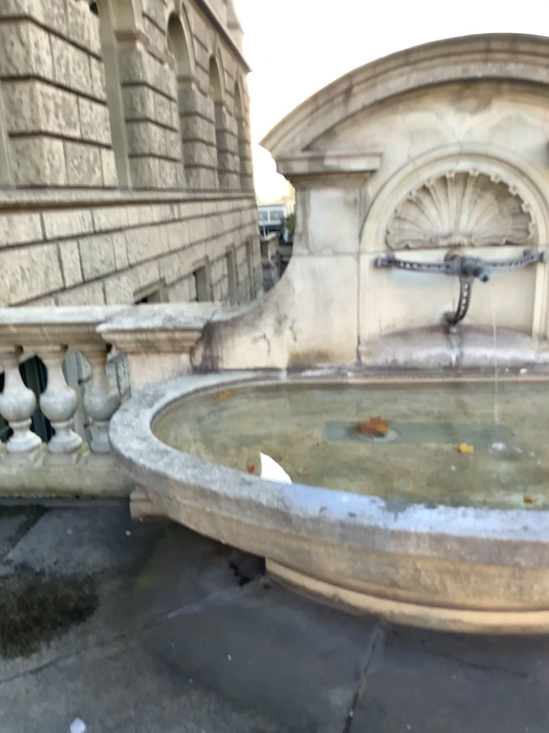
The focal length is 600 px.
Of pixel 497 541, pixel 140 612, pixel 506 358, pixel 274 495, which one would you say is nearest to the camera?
pixel 497 541

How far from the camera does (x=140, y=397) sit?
8.73 feet

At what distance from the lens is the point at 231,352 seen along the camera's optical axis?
9.83 ft

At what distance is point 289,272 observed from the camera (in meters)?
2.84

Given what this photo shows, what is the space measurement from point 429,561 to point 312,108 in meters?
1.84

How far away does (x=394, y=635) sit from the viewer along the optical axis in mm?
2246

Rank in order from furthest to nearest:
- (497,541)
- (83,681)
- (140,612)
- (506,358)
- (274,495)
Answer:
(506,358) > (140,612) > (83,681) > (274,495) > (497,541)

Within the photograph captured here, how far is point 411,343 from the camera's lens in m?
2.93

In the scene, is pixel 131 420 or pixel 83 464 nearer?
pixel 131 420

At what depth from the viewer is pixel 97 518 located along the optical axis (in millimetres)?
3197

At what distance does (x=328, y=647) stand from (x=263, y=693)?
0.31 metres

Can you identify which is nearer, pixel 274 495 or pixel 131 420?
pixel 274 495

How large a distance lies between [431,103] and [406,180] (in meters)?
0.33

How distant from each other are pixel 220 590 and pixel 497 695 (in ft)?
3.74

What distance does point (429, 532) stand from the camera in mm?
1573

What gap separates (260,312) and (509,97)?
1.44m

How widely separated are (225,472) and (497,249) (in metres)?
1.74

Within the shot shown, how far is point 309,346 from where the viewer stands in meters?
2.95

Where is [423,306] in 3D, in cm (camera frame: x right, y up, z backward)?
(74, 26, -294)

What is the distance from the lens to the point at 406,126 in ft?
8.62

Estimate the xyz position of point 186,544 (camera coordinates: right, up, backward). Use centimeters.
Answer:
(-42, -90, -290)

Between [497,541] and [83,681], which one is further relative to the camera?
[83,681]

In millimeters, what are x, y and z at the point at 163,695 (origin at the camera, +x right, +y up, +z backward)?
(-374, -1141, -2029)
